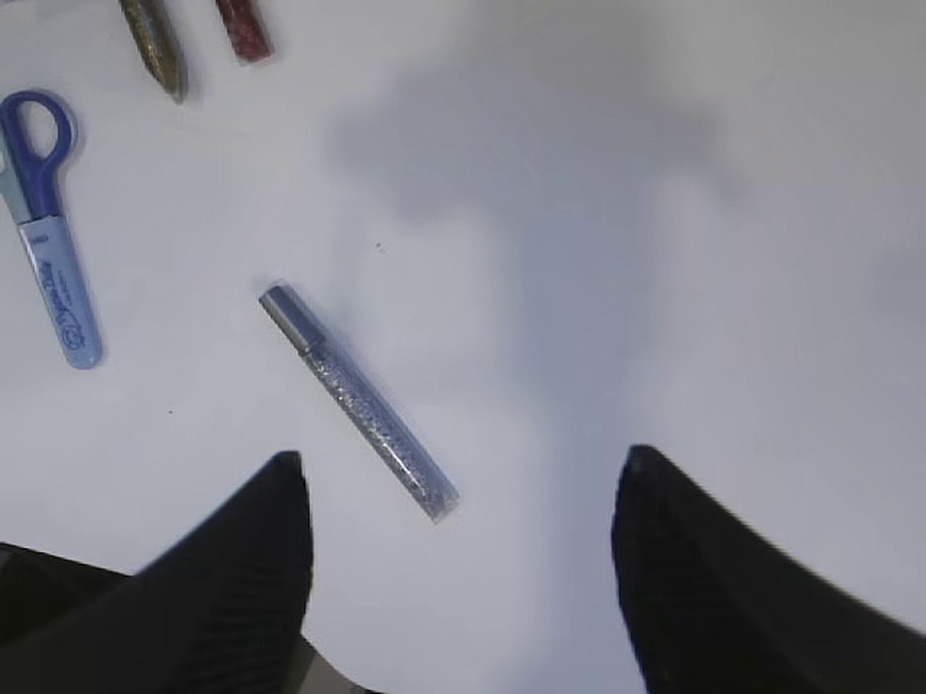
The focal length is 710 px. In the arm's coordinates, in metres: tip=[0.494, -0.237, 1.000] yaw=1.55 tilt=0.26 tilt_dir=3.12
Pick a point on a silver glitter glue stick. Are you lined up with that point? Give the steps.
Silver glitter glue stick: at (362, 404)
Where the gripper would land: (450, 300)
Offset right in the picture ≈ -0.040 m
Offset up in the picture ≈ -0.045 m
Picture right, in the arm's axes = (cos(yaw), sin(yaw)) = (cos(1.55), sin(1.55)) = (0.021, 1.000)
Picture up, in the arm's axes = (-sin(yaw), cos(yaw)) = (-1.000, 0.021)
Move = offset right · picture right + offset up · picture up = -0.040 · (0.021, 1.000) + (-0.045) · (-1.000, 0.021) = (0.044, -0.041) m
Goal = tip + move = (0.494, -0.237) + (0.044, -0.041) = (0.538, -0.278) m
Length of the move = √(0.044² + (-0.041)²) = 0.060 m
Lined up (within 0.02 m)? 0.060 ≥ 0.02, so no
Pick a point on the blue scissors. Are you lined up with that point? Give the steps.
Blue scissors: at (26, 177)
Where the gripper would land: (450, 300)
Offset right in the picture ≈ -0.184 m
Offset up in the picture ≈ 0.055 m
Picture right, in the arm's axes = (cos(yaw), sin(yaw)) = (cos(1.55), sin(1.55)) = (0.021, 1.000)
Picture up, in the arm's axes = (-sin(yaw), cos(yaw)) = (-1.000, 0.021)
Move = offset right · picture right + offset up · picture up = -0.184 · (0.021, 1.000) + 0.055 · (-1.000, 0.021) = (-0.059, -0.183) m
Goal = tip + move = (0.494, -0.237) + (-0.059, -0.183) = (0.435, -0.420) m
Length of the move = √((-0.059)² + (-0.183)²) = 0.192 m
Lined up (within 0.02 m)? 0.192 ≥ 0.02, so no
